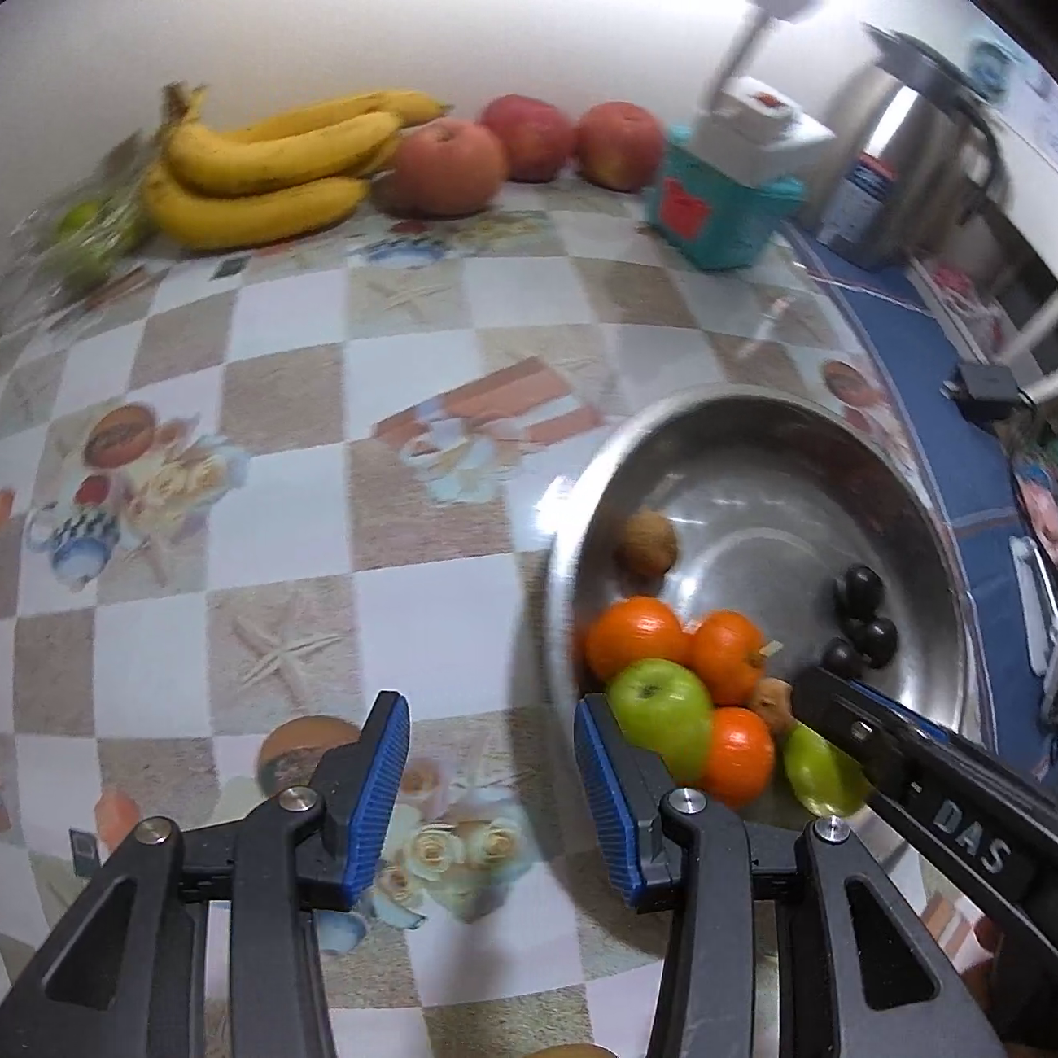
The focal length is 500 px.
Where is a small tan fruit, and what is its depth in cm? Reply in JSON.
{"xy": [647, 553], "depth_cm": 18.2}
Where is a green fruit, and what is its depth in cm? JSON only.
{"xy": [828, 780], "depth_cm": 15.0}
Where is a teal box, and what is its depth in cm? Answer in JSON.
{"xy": [719, 222], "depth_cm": 22.7}
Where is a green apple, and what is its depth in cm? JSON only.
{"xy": [661, 703], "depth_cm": 13.3}
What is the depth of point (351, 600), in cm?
19.0
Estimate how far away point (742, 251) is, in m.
0.251
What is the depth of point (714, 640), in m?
0.164
